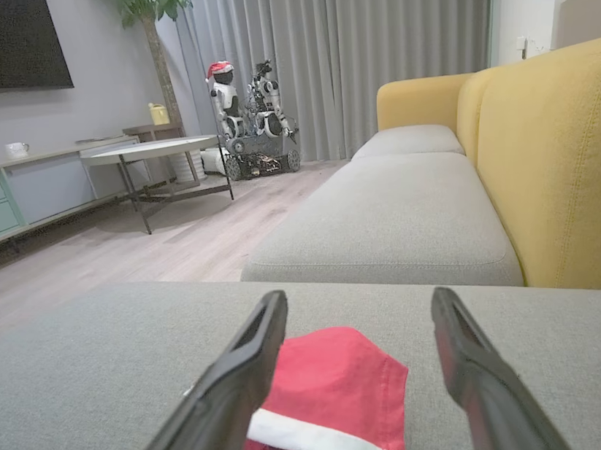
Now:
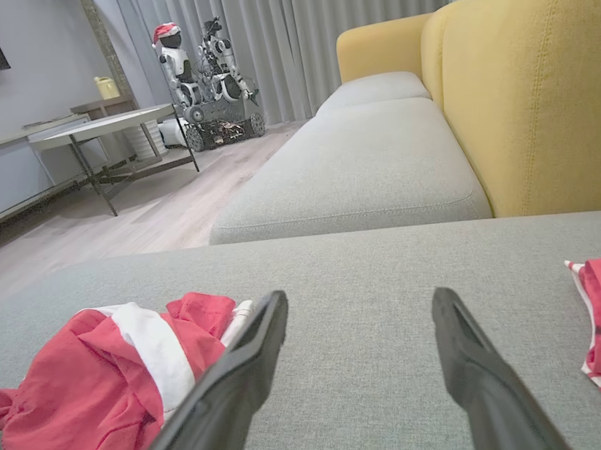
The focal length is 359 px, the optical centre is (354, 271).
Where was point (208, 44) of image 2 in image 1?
[257, 84]
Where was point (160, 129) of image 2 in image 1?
[202, 156]
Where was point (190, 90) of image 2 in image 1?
[235, 124]
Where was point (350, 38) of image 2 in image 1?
[391, 90]
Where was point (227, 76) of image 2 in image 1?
[271, 114]
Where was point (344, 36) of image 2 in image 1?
[385, 87]
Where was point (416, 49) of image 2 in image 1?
[453, 105]
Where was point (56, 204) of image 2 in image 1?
[95, 216]
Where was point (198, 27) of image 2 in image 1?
[250, 67]
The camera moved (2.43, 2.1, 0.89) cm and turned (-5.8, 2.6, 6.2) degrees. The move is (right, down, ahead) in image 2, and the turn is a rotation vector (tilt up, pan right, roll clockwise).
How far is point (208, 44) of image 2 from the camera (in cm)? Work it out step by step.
Same point in image 1: (257, 84)
Lens distortion: small
Without the rotation = (257, 84) rotated by (5.8, -2.6, -6.2) degrees = (210, 45)
Disparity in x = 210 - 208 = 2 px, too small to triangulate
Estimated depth ~ 312.6 cm
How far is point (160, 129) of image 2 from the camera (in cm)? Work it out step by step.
Same point in image 1: (202, 156)
Lens distortion: small
Without the rotation = (202, 156) rotated by (5.8, -2.6, -6.2) degrees = (162, 131)
Disparity in x = 162 - 160 = 2 px, too small to triangulate
Estimated depth ~ 341.2 cm
